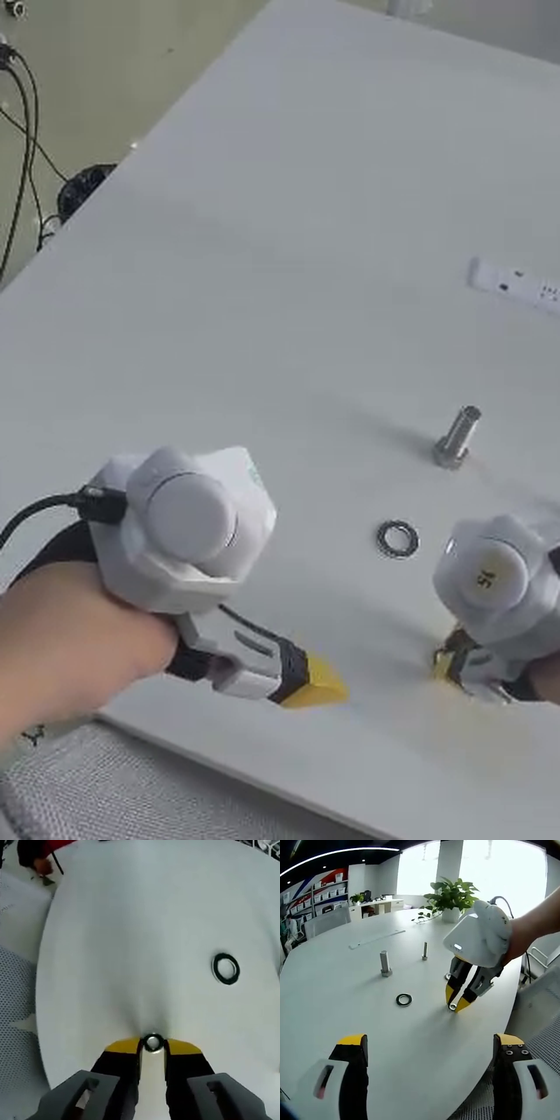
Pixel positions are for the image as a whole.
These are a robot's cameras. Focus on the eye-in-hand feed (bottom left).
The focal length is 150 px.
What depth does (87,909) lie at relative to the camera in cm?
15.6

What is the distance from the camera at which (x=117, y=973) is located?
0.439ft

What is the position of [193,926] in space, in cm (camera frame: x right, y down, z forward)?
(5.7, -5.7, 14.2)

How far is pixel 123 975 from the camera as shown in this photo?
0.13m

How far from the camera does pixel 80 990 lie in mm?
132

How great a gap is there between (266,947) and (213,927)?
8.4cm

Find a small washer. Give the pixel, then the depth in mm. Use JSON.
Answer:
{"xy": [153, 1042], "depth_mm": 118}

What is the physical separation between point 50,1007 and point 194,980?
146 millimetres

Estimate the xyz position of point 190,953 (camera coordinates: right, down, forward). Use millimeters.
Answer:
(49, -26, 135)

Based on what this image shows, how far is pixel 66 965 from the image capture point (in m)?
0.14

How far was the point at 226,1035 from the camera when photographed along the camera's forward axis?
11.4 cm

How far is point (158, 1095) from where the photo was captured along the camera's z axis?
0.10 m

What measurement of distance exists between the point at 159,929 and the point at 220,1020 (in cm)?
10.9

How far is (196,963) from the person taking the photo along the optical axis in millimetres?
132

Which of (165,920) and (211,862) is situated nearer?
(165,920)

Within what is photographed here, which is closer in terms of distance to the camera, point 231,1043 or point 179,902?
point 231,1043

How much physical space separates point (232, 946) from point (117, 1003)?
0.14 metres

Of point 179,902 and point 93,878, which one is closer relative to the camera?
point 179,902
